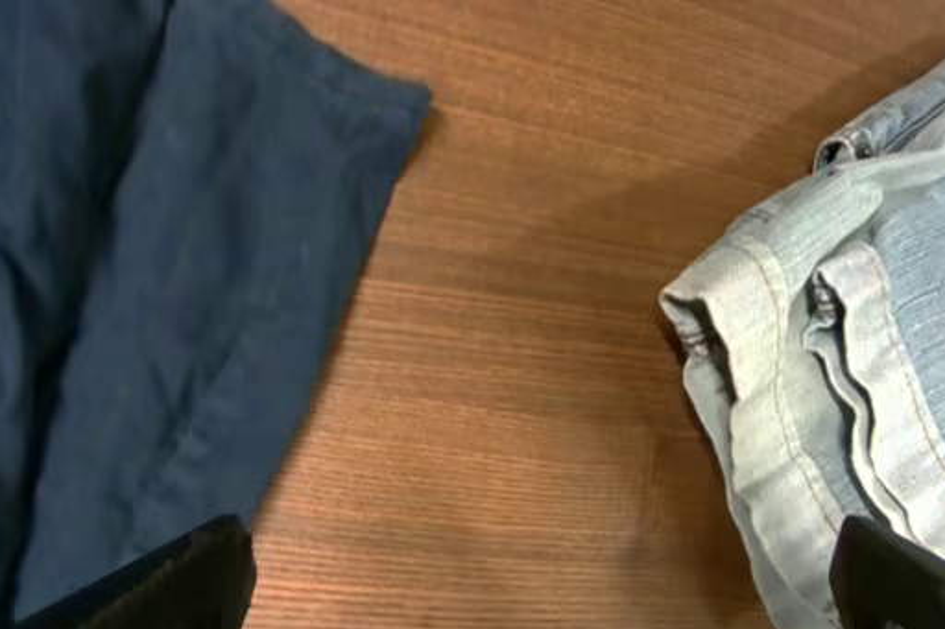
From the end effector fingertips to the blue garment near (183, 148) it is 16.8 centimeters.
